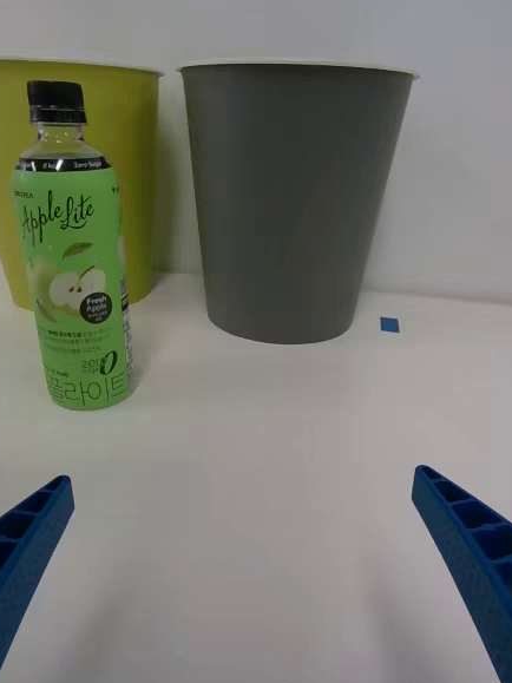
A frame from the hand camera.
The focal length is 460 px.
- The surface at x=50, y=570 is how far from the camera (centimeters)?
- Approx. 21.3 cm.
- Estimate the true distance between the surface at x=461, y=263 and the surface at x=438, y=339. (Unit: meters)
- Approx. 0.148 m.
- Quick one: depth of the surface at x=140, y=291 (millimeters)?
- Approx. 526 mm.
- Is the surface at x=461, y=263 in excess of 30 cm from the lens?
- Yes.
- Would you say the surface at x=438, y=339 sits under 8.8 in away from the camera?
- No.
